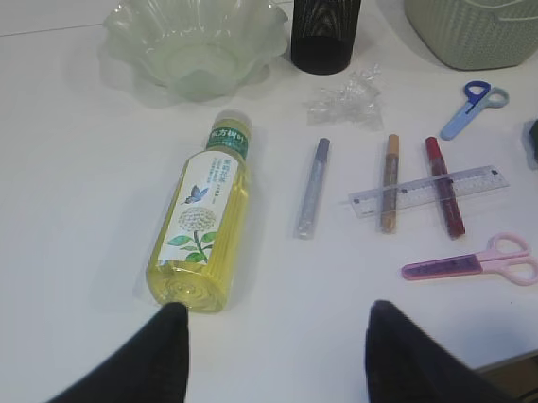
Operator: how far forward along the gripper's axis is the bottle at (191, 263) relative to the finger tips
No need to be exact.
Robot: 20 centimeters in the pointing direction.
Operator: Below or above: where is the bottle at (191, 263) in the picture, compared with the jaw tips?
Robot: In the picture, the bottle at (191, 263) is above the jaw tips.
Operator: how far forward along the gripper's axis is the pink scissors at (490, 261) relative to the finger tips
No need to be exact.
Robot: 27 centimeters in the pointing direction.
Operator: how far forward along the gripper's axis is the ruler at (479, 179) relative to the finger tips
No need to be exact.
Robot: 35 centimeters in the pointing direction.
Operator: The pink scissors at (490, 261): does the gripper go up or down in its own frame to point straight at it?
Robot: Move down.
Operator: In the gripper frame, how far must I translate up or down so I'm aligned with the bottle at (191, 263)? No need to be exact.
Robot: It's 9 centimeters down.
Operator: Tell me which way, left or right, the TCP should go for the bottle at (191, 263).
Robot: I'm going with left.
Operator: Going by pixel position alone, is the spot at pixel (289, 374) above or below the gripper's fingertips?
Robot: The spot at pixel (289, 374) appears below the gripper's fingertips in the picture.
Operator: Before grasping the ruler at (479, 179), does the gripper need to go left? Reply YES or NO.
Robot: NO
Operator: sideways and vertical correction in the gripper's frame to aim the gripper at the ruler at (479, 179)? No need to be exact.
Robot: Move 21 centimeters right and 7 centimeters down.
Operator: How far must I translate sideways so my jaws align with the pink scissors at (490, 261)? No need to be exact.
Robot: Approximately 19 centimeters right.
